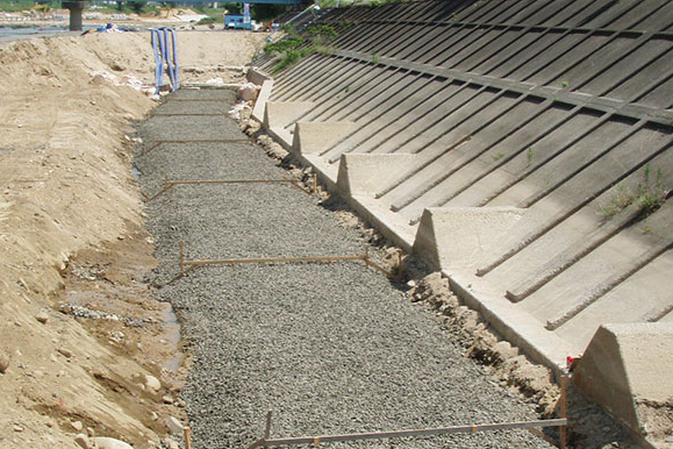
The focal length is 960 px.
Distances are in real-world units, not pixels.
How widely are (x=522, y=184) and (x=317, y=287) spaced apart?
15.6 ft

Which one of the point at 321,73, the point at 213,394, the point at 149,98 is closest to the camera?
the point at 213,394

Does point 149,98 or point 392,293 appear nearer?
point 392,293

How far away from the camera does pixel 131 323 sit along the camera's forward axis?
15679 millimetres

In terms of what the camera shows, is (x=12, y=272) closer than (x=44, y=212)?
Yes

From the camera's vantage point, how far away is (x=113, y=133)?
116ft

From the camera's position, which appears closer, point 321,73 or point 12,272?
point 12,272

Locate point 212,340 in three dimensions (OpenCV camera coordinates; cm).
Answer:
(-192, 179, 1490)

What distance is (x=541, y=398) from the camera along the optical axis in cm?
1195

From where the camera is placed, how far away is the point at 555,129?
2066cm

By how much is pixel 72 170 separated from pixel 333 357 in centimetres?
1290

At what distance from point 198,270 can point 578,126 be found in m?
8.39

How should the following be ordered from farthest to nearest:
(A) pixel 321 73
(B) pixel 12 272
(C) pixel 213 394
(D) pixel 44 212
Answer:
(A) pixel 321 73
(D) pixel 44 212
(B) pixel 12 272
(C) pixel 213 394

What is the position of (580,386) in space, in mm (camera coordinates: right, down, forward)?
(2932, 1947, 11475)

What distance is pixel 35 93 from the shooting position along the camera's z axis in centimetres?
4140

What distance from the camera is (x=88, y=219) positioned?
21.0 m

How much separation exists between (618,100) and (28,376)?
13288 mm

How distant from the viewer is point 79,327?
1475 cm

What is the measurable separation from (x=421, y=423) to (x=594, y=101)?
11.3 meters

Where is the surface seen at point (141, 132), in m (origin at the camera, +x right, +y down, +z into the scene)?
(-7.81, -3.70, 38.71)

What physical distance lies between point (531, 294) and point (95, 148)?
726 inches

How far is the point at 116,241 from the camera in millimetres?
21031

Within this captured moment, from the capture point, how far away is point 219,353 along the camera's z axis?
14.3 meters
